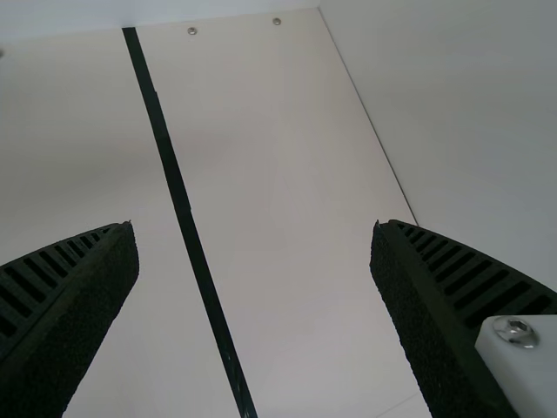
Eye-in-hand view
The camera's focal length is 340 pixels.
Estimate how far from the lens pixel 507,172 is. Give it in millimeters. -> ~364 millimeters
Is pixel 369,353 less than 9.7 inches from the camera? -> no
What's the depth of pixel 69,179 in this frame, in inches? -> ~16.3 inches
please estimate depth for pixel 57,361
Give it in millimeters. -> ~70 millimeters
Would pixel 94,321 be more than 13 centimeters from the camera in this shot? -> no
